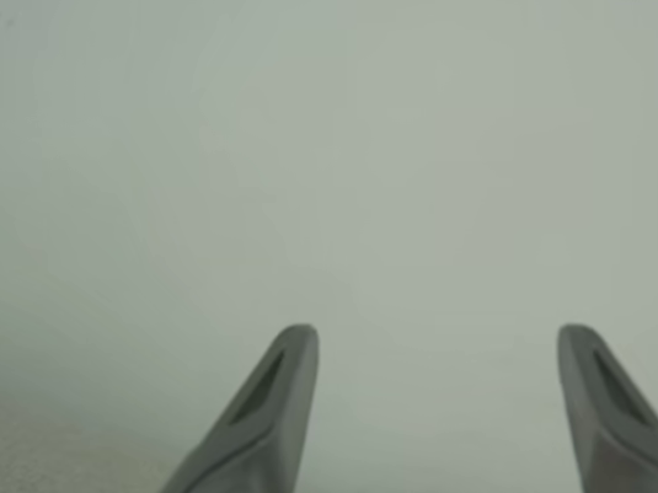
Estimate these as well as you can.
camera range to the surface at (240,309)	547 mm
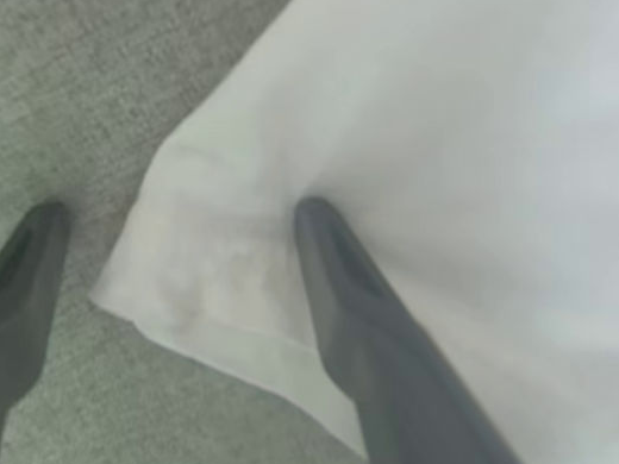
camera range to the surface at (208,332)	98 mm
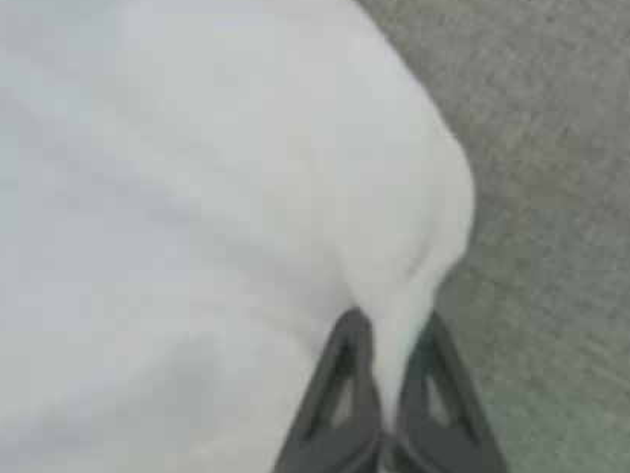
camera range to the surface at (253,154)	112 mm
